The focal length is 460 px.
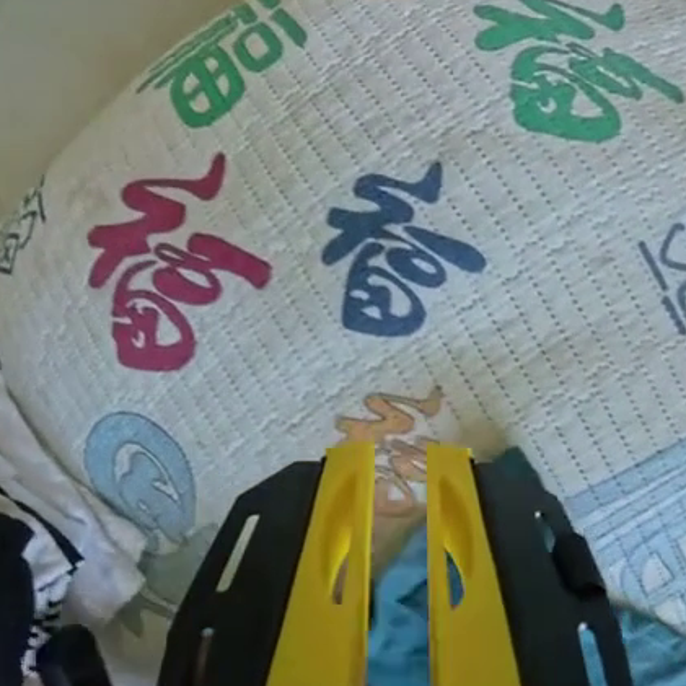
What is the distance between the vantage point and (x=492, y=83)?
23.9 centimetres

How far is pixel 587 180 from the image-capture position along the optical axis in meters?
0.227

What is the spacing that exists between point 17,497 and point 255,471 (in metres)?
0.172

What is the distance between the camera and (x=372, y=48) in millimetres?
255

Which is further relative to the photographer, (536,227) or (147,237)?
(147,237)

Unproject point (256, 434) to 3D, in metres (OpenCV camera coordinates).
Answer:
(-0.052, 0.052, 0.266)

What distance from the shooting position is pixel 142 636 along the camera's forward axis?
0.950 ft

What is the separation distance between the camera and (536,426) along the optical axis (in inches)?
9.06

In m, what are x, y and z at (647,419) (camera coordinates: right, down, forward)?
(0.169, 0.035, 0.216)

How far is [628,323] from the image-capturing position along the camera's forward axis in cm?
22.0

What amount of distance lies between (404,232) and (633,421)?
163 mm

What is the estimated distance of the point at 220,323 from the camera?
272mm

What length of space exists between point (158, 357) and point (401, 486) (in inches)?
6.68

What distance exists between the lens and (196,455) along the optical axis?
0.904 ft

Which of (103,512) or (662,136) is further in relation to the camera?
(103,512)

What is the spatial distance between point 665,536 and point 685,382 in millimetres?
94

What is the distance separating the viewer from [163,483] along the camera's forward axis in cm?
28.2

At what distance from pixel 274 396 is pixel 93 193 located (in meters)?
0.195

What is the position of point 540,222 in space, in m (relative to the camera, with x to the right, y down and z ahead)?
(0.103, -0.069, 0.232)

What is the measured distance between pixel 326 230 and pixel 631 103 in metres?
0.193
